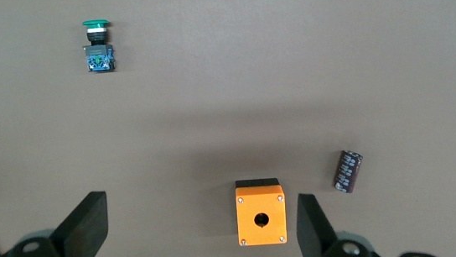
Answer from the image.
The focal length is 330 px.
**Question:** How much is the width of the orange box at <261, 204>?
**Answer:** 7.2 cm

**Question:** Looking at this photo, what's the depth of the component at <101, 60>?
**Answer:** 49.6 cm

